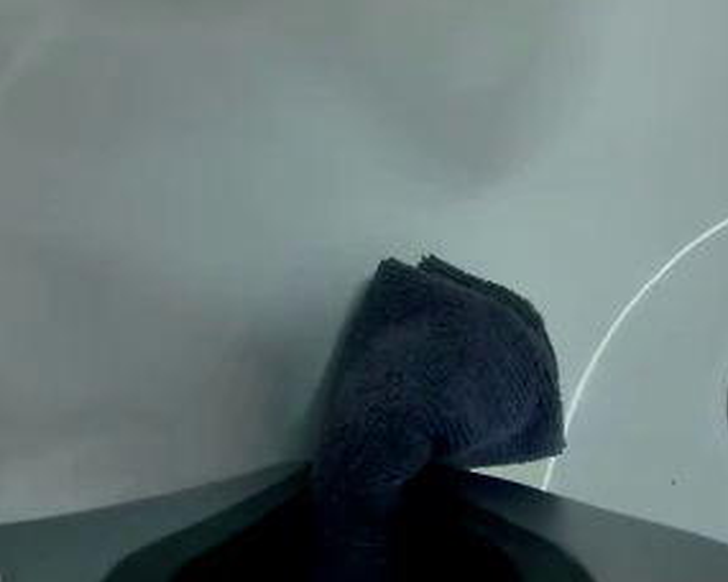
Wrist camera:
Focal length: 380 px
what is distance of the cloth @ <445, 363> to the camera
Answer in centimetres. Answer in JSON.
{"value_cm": 9.6}
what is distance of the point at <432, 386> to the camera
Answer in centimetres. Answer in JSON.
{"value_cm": 9.4}
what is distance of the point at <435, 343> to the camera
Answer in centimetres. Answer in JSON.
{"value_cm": 9.7}
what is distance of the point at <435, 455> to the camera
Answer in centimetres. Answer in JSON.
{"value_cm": 9.4}
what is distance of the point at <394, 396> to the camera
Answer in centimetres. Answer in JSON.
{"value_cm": 9.3}
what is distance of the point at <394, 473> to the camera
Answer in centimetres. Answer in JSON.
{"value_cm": 8.8}
